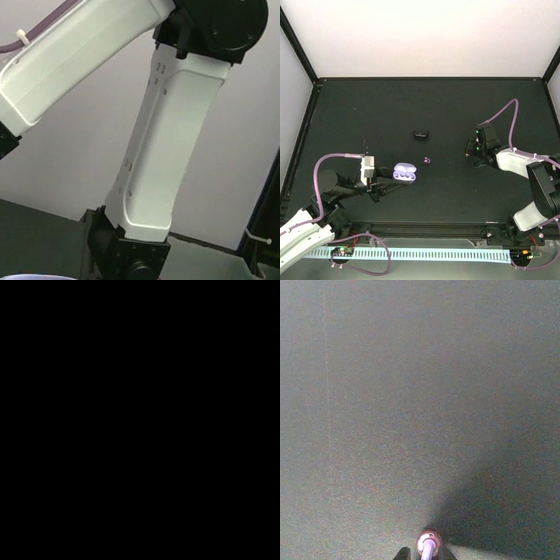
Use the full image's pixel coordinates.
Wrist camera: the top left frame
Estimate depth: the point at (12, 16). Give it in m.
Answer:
Around 0.713 m.
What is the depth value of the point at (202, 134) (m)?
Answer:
Looks like 0.799 m.
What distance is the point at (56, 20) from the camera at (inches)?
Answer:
The depth is 14.3 in.
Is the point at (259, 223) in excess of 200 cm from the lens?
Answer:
nope
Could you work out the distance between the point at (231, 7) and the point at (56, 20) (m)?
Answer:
approx 0.146 m
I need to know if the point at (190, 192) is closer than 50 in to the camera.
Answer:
yep
